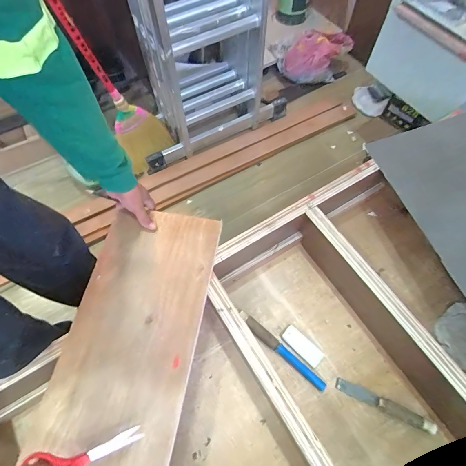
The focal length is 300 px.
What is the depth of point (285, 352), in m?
0.720
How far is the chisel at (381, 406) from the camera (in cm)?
66.0
